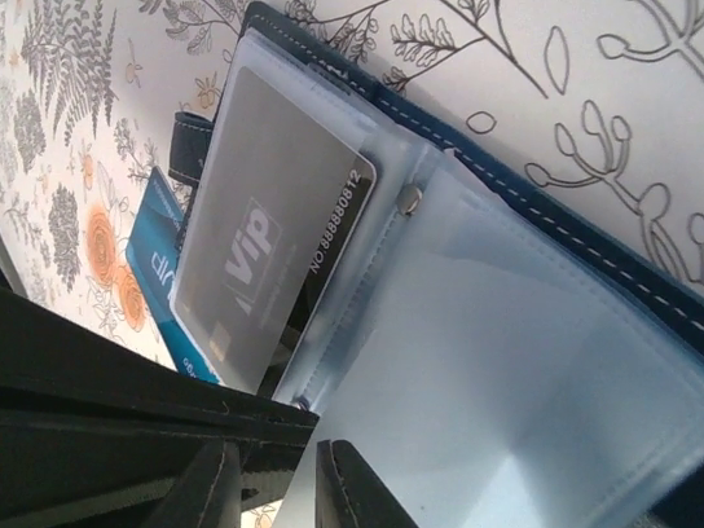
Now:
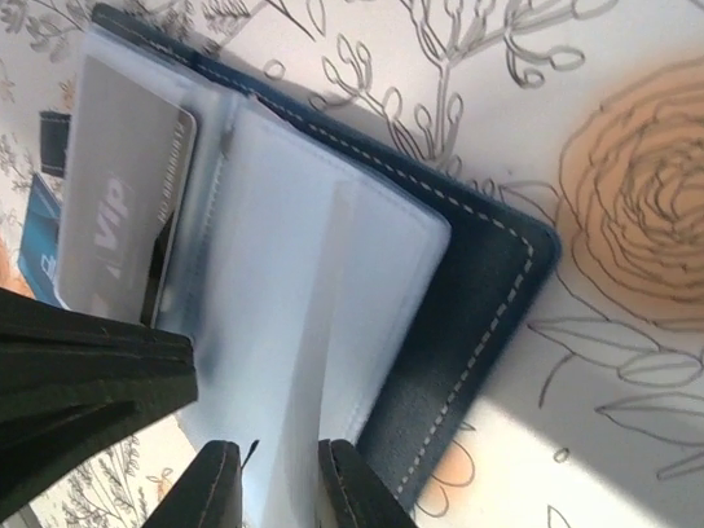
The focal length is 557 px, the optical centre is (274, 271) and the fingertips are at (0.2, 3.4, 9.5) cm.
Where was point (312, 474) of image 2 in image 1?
out of view
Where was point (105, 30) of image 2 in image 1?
[265, 38]
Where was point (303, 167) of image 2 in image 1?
[515, 256]
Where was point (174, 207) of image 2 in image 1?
[331, 259]
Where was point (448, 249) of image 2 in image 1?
out of view
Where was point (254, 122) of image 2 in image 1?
[453, 188]
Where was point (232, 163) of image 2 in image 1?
[413, 227]
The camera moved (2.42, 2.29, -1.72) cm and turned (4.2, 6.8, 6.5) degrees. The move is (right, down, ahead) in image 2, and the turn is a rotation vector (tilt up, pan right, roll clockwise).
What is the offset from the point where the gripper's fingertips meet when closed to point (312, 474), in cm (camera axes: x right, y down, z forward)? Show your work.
Match in image 1: out of view, so can't triangulate
Depth by eye ~ 11.3 cm
Right of the camera = (x - centre x) * depth / focal length = (312 - 274) * 11.3 / 557 = 0.8 cm
Down from the camera = (y - centre y) * depth / focal length = (474 - 271) * 11.3 / 557 = 4.1 cm
Offset = (right, down, depth) - fingertips = (0.8, 4.1, 11.3) - (0.2, 3.4, 9.5) = (0.6, 0.7, 1.8) cm
If I closed now, would that point be between the fingertips? maybe
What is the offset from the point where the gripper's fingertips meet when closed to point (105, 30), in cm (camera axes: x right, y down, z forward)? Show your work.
Match in image 1: (265, 38)
Lens distortion: small
Corrected for the turn = (265, 38) rotated by (-4.2, -6.8, -6.5) degrees = (176, 88)
Disparity in x = 176 - 105 = 71 px
Pixels from centre = 176 - 274 = -98 px
Depth = (focal length * move right - pixels from centre * move ahead) / disparity = (557 * 2.42 - (-98) * (-1.72)) / 71 = (1347.94 - 168.56) / 71 = 1179.38 / 71 = 16.6 cm
Right of the camera = (x - centre x) * depth / focal length = (105 - 274) * 16.6 / 557 = -5.0 cm
Down from the camera = (y - centre y) * depth / focal length = (30 - 271) * 16.6 / 557 = -7.2 cm
Offset = (right, down, depth) - fingertips = (-5.0, -7.2, 16.6) - (0.2, 3.4, 9.5) = (-5.2, -10.6, 7.1) cm
If I closed now, would that point be between the fingertips? no
